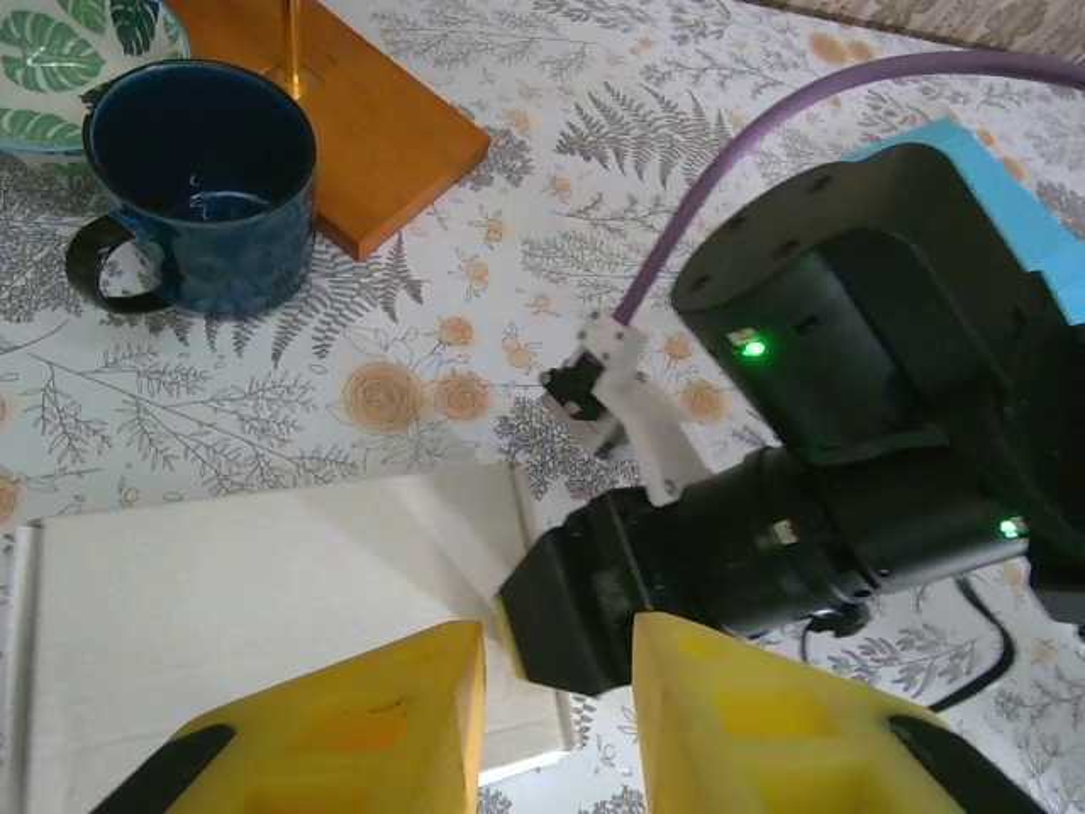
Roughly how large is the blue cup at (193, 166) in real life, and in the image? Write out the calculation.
Actual size ≈ 11.0 cm
Edges: (188, 308), (197, 61)
Size in the image = √((197 - 188)² + (308 - 61)²) = 247 px
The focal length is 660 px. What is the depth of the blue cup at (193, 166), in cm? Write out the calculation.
Distance = focal length · actual size / size in the image = 660 · 11.0 / 247 = 29.4 cm
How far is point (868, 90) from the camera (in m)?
0.590
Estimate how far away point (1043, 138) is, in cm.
64.6
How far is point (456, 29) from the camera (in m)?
0.468
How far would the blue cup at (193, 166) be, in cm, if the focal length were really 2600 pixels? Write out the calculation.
Distance = focal length · actual size / size in the image = 2600 · 11.0 / 247 = 115.8 cm
